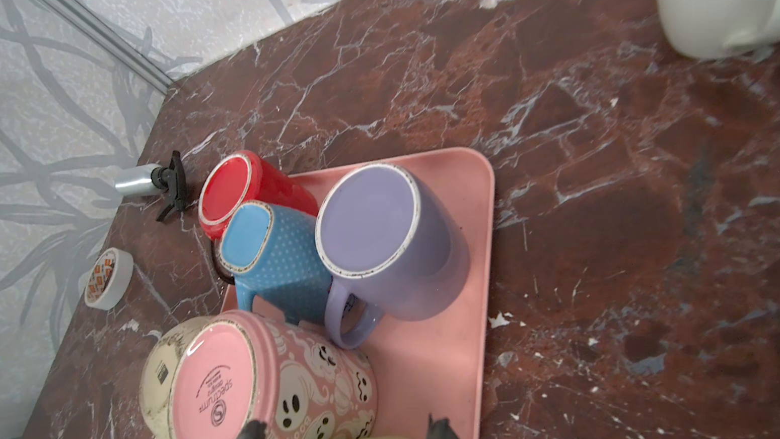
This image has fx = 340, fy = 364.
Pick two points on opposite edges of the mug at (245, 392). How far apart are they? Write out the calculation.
Physical span ≈ 13.6 cm
Edges: (169, 404), (373, 373)
Span in pixels = sqrt((373 - 169)^2 + (404 - 373)^2) = 206 px
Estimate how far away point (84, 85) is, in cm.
68.8
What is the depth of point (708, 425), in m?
0.165
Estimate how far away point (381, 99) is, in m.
0.369
